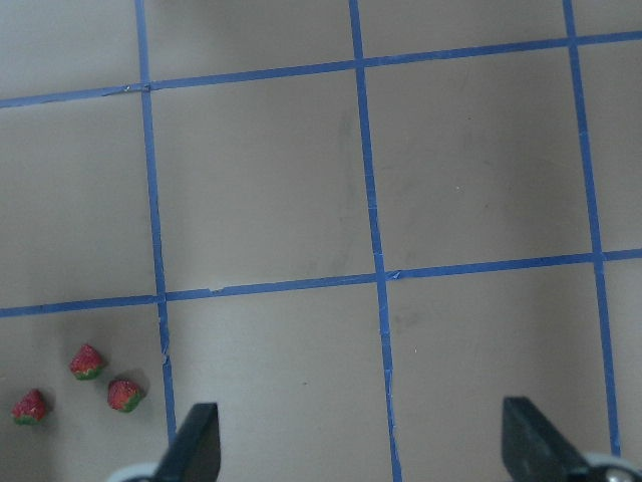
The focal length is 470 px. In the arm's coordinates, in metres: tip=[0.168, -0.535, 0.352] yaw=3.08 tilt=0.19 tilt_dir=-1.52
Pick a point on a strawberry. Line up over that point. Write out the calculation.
Strawberry: pixel (87, 364)
Going straight down, the gripper lands at: (344, 321)
Error right in the picture ≈ -0.271 m
Error up in the picture ≈ -0.038 m
Picture right, in the arm's axes = (cos(yaw), sin(yaw)) = (cos(3.08), sin(3.08)) = (-0.998, 0.062)
Picture up, in the arm's axes = (-sin(yaw), cos(yaw)) = (-0.062, -0.998)
Move = error right × picture right + error up × picture up = -0.271 × (-0.998, 0.062) + (-0.038) × (-0.062, -0.998) = (0.273, 0.021) m
Target = tip + move = (0.168, -0.535) + (0.273, 0.021) = (0.441, -0.514) m
Length of the move = √(0.273² + 0.021²) = 0.274 m
Lined up before moving (within 0.02 m)? 0.274 ≥ 0.02, so no
